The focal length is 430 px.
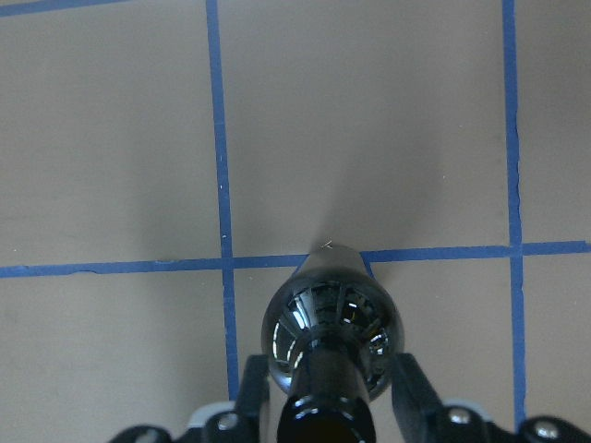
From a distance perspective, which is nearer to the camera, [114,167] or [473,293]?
[473,293]

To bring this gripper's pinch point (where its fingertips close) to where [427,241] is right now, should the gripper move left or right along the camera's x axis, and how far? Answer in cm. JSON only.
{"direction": "right", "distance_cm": 9.5}

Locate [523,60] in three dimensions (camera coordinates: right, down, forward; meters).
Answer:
(0.180, -0.129, 0.344)

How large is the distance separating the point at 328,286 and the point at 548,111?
0.260 metres

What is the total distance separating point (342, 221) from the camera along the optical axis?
36.4 centimetres

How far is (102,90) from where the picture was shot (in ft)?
1.256

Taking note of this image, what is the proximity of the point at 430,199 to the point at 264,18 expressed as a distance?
0.686 ft

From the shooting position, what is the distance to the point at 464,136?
35.1 cm

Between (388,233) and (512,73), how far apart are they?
0.164 metres

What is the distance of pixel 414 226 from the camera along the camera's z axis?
0.358 m

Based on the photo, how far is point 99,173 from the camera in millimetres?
386

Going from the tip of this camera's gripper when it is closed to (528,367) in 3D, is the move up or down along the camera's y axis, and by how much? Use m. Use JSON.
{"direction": "down", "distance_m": 0.063}

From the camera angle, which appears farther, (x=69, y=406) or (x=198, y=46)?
(x=69, y=406)

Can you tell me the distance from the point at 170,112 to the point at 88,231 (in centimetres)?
13.2

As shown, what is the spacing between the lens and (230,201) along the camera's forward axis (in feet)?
1.227

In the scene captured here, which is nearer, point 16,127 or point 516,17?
point 516,17

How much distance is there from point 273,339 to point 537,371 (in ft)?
0.862

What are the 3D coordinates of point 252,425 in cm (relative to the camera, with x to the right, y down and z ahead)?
(-1.3, 5.6, 11.5)

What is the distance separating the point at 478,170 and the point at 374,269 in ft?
0.388

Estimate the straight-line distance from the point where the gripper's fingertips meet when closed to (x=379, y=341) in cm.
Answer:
4.9

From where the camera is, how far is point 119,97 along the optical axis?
0.382 metres

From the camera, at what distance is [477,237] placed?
13.90 inches

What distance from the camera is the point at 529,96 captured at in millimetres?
345

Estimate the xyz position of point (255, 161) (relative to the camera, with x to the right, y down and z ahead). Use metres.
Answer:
(-0.040, -0.050, 0.371)

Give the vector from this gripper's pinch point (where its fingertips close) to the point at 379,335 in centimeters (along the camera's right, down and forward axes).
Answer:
(2.6, -0.5, 4.2)
